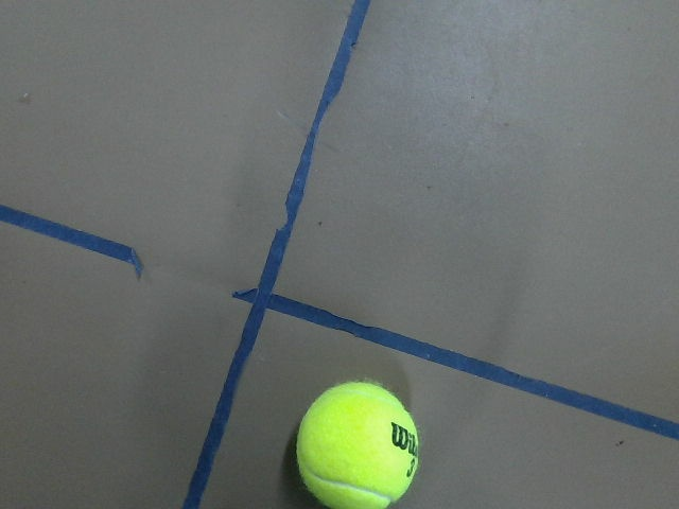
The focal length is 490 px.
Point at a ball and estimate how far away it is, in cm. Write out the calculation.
Location: (357, 437)
Endpoints: (296, 445), (417, 445)
Apparent size = 417 − 296 = 121 px
Physical size ≈ 6.5 cm
Depth = focal length × physical size / apparent size = 490 × 6.5 / 121 = 26.3 cm
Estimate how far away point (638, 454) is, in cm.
30.8
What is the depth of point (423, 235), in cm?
31.9
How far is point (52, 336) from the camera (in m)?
0.320
